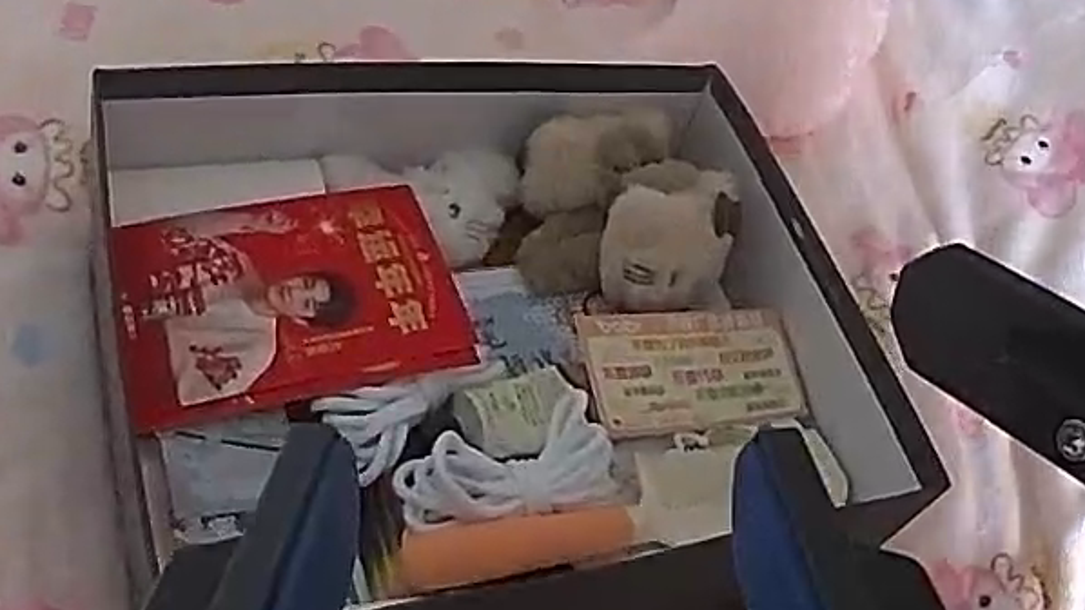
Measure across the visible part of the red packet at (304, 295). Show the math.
Physical span ~ 13.6 cm
Endpoints: (116, 334), (447, 267)
Span in the image = sqrt((447 - 116)**2 + (334 - 267)**2) = 338 px
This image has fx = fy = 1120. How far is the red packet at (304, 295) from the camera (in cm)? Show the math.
Depth = focal length * physical span / span in the image = 1120 * 13.6 / 338 = 45.1 cm
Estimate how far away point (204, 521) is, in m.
0.367
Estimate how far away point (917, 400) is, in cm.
54.0
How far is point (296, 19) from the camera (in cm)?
62.4
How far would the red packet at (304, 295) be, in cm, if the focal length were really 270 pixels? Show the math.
Depth = focal length * physical span / span in the image = 270 * 13.6 / 338 = 10.9 cm
